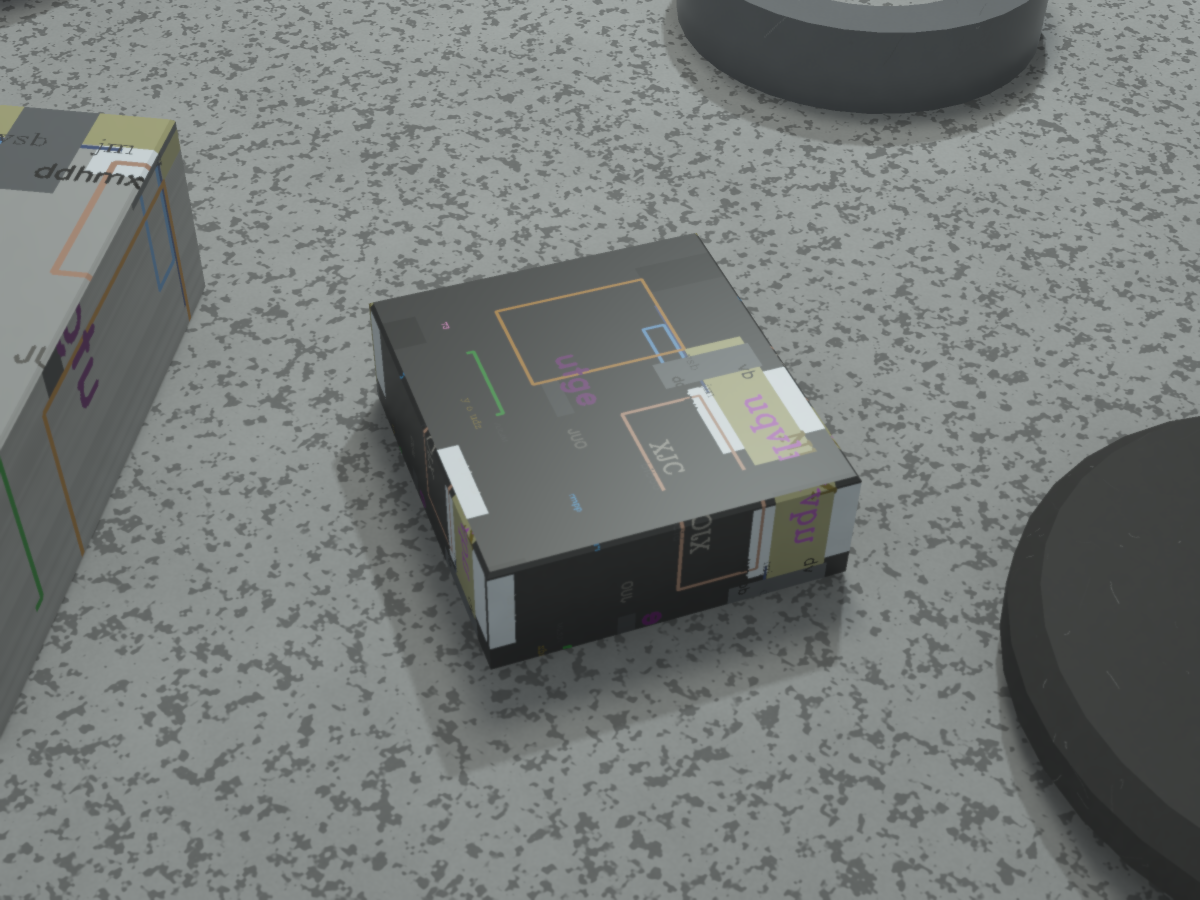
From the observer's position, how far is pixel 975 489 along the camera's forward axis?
354mm

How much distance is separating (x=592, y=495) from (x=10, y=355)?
0.107 metres

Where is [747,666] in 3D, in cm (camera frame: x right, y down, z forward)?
(2.7, 4.0, 32.0)

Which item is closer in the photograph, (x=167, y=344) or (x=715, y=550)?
(x=715, y=550)

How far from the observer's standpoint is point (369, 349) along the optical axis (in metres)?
0.382

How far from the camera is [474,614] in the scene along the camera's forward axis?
0.320 metres

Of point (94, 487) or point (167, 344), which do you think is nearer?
point (94, 487)

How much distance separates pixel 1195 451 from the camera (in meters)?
0.337

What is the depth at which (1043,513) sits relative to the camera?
0.328 m

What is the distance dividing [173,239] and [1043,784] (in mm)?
209

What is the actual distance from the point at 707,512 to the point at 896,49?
0.586 feet

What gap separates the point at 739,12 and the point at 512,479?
7.29 inches

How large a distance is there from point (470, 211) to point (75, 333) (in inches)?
4.85

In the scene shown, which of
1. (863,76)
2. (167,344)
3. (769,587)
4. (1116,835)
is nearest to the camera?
(1116,835)

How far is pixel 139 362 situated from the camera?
356mm

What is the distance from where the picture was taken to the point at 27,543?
1.011 ft

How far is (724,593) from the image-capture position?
1.073 ft

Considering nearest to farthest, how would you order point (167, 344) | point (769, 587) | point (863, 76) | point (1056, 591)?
point (1056, 591)
point (769, 587)
point (167, 344)
point (863, 76)

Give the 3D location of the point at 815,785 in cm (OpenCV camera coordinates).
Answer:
(3.8, 5.8, 30.2)

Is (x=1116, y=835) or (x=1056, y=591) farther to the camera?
(x=1056, y=591)

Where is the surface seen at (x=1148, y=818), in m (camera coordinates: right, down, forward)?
(0.089, 0.060, 0.280)

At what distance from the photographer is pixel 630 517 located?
310 mm

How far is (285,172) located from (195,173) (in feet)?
0.072
